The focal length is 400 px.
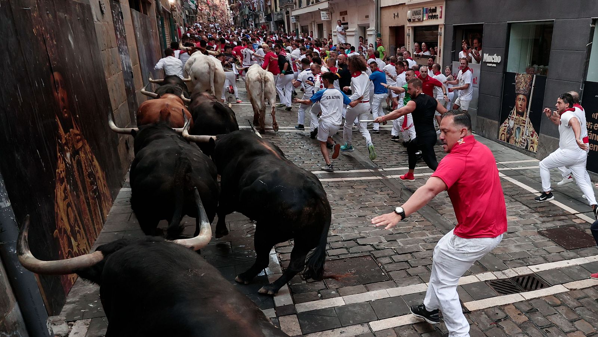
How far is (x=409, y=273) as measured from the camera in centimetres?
502

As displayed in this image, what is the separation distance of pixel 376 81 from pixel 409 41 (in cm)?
762

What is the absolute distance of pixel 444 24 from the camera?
45.0ft

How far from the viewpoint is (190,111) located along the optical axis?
8.82 meters

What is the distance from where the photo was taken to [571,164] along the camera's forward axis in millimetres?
6871

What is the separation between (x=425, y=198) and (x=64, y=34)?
18.0 feet

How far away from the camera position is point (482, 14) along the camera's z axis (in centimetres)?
1159

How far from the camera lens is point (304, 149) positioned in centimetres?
1058

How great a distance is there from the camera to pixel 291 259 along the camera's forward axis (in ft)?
14.5

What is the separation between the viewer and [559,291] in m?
4.68

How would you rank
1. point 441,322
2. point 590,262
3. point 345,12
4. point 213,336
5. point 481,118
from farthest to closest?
point 345,12
point 481,118
point 590,262
point 441,322
point 213,336

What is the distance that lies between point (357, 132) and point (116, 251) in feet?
33.1

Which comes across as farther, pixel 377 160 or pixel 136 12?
pixel 136 12

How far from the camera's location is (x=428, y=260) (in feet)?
17.5

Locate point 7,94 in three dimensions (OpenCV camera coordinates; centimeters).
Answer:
(-283, -71, 386)

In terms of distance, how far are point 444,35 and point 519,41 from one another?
11.3 ft

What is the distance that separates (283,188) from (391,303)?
1.80 metres

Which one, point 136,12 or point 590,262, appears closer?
point 590,262

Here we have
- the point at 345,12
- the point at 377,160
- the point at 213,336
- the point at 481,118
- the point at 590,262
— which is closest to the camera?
the point at 213,336

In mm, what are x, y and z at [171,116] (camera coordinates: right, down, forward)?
(-2399, -976, 7469)

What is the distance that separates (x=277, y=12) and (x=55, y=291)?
59977mm

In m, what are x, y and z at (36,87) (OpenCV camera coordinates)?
(-2.99, -0.93, 4.52)

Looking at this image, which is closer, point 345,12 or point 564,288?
point 564,288
